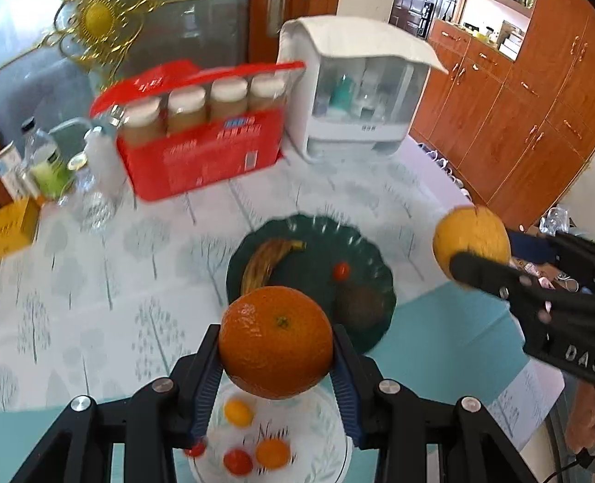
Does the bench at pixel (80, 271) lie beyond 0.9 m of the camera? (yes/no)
no

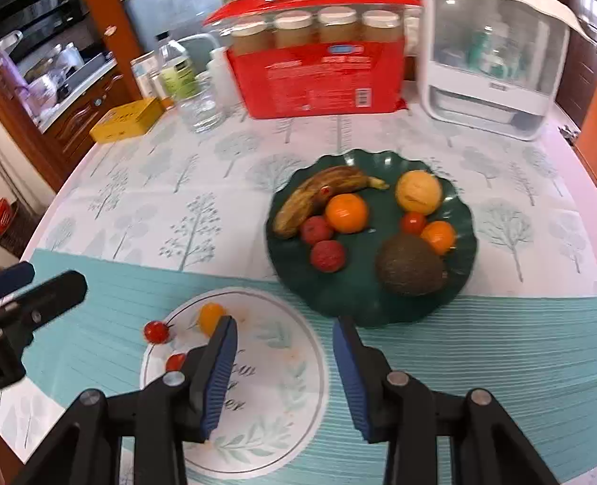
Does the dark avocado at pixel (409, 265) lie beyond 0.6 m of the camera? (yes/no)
no

